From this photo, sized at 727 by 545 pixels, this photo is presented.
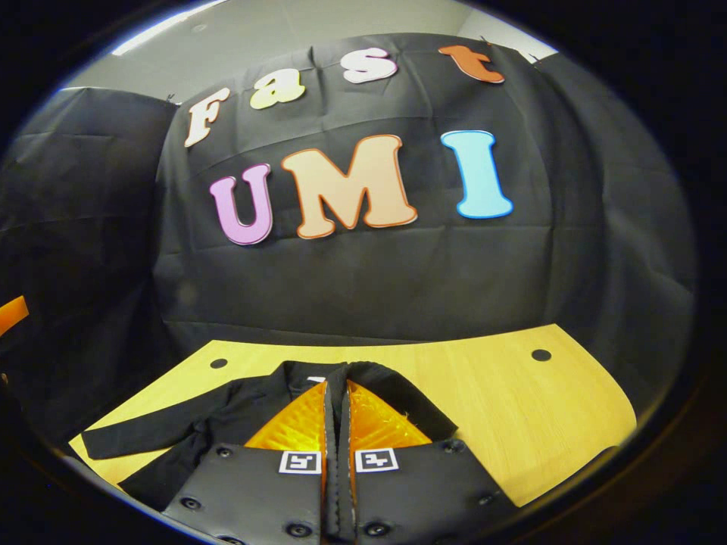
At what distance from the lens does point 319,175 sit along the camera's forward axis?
0.69 m

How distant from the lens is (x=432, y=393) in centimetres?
42.5

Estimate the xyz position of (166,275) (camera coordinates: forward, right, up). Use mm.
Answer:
(912, -915, 9)

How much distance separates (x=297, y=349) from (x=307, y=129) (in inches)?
30.88

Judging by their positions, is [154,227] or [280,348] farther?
[154,227]

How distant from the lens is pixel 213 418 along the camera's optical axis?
13.05 inches

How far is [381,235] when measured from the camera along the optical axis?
70.8 cm

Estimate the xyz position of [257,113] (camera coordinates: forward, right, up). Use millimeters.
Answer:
(689, -354, 690)

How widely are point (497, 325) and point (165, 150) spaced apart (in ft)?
5.29

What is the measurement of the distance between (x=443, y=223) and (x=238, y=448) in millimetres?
694

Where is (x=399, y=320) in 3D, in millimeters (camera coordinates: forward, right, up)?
(742, 112, -162)

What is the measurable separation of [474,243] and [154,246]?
51.66 inches

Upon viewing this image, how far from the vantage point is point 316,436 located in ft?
0.26

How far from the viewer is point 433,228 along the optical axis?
66.9 centimetres

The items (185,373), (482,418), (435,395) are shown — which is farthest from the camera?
(185,373)

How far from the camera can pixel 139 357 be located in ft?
2.36

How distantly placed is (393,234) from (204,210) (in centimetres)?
72.6

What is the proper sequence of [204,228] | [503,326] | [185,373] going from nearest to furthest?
[185,373] → [503,326] → [204,228]

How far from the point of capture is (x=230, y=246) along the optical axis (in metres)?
0.82

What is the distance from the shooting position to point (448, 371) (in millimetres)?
491

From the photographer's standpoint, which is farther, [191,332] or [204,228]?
[191,332]

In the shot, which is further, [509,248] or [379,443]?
[509,248]

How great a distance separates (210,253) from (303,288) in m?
0.43
